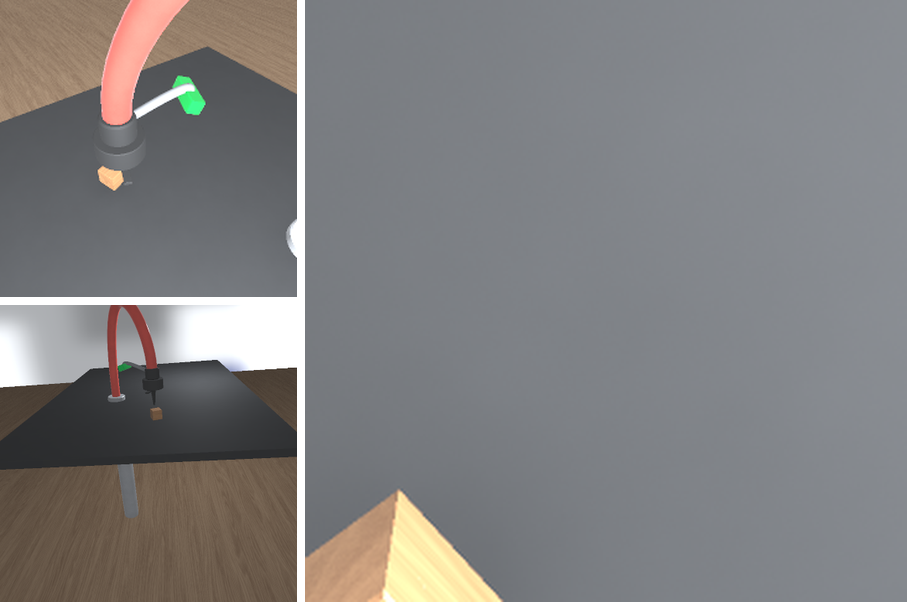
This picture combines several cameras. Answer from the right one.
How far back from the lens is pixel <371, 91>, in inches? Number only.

7.3

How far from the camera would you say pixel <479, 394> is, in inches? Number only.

8.1

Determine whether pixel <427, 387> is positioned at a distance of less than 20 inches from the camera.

yes

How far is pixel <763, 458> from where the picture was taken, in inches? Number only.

8.6

